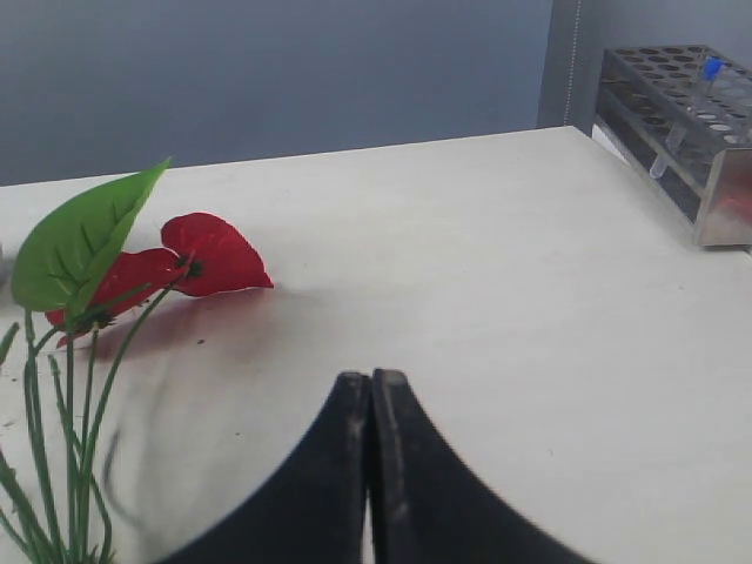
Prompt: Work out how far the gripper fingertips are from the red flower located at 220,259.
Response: Around 312 millimetres.

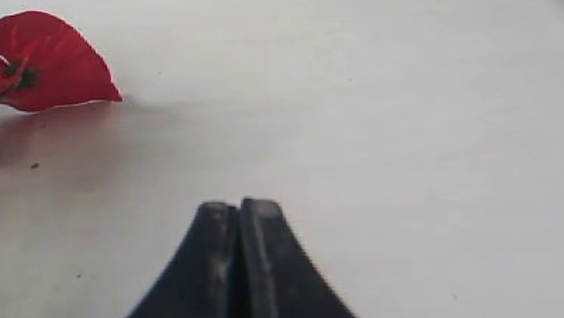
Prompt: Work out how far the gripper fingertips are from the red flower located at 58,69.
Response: Around 314 millimetres.

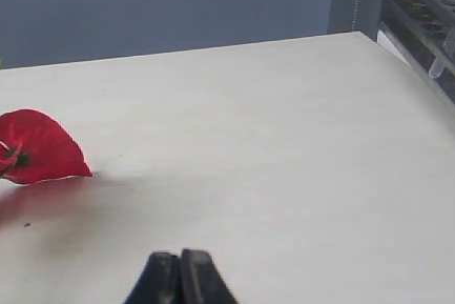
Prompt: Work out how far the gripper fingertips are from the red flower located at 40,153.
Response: Around 311 millimetres.

